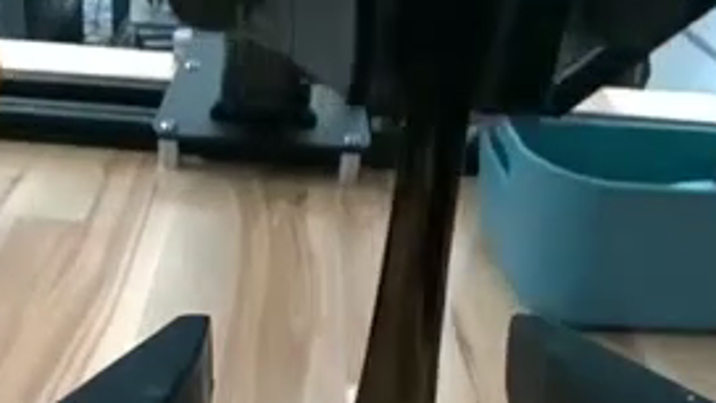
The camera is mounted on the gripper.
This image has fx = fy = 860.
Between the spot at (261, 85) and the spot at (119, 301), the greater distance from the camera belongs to the spot at (261, 85).
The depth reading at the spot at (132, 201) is 453 millimetres.
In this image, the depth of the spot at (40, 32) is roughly 1627 millimetres.
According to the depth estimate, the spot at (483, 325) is 389 millimetres from the camera.
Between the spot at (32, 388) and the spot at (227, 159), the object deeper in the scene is the spot at (227, 159).
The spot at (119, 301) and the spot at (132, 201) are 92 millimetres apart.
